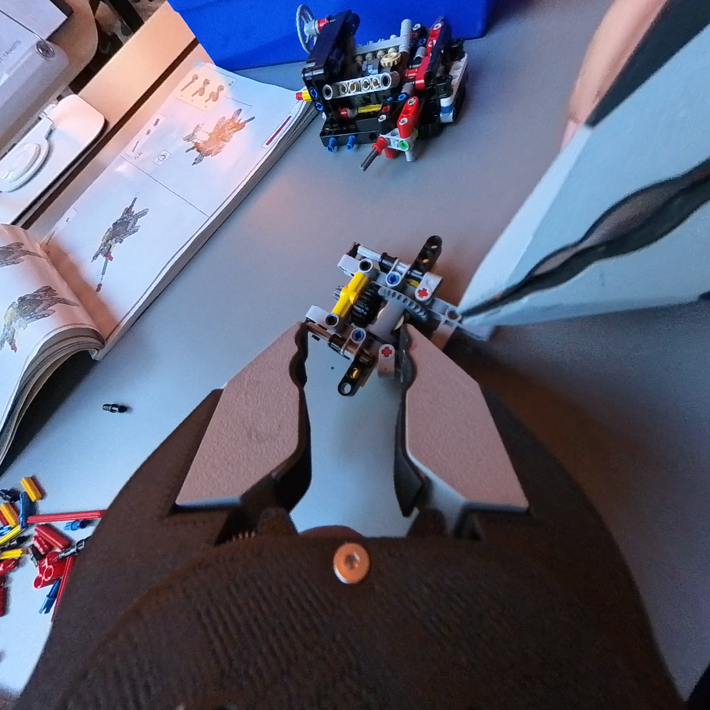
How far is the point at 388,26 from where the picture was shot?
226mm

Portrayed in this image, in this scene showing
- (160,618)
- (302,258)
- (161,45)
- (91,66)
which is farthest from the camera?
(91,66)

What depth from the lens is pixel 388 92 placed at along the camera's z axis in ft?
0.631

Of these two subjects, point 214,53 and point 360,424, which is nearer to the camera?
point 360,424

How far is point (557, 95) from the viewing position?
18.0 centimetres

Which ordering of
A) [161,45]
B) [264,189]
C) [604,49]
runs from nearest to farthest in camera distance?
[604,49] → [264,189] → [161,45]

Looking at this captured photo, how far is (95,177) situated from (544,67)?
16.73 inches

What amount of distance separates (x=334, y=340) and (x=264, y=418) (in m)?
0.069

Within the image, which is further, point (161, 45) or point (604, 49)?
point (161, 45)

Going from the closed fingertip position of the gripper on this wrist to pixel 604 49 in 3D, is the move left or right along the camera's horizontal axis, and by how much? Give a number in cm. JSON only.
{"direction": "right", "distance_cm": 7.6}

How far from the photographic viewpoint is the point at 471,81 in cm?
20.5

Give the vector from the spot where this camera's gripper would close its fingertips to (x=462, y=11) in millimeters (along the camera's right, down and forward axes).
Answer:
(74, -220, 51)

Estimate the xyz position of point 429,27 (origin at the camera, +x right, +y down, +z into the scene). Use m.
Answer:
(0.054, -0.240, 0.218)

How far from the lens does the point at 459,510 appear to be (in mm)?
63

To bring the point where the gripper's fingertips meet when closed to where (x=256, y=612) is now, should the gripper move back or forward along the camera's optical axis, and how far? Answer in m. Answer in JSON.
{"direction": "back", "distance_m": 0.108}

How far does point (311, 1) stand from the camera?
227 millimetres

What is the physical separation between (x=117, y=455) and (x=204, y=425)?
169 mm

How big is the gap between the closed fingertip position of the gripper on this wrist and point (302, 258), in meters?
0.078

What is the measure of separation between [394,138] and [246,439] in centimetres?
19.6

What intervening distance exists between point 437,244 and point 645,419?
11.3cm

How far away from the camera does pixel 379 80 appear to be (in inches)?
7.04

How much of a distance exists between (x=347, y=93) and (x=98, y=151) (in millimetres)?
335

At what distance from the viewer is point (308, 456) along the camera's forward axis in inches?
3.04

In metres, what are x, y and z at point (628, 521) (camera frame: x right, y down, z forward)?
(0.102, 0.062, 0.112)

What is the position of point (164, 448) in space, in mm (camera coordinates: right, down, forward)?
(-47, 23, 74)

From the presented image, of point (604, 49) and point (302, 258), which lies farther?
point (302, 258)

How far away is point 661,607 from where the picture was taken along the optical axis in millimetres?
102
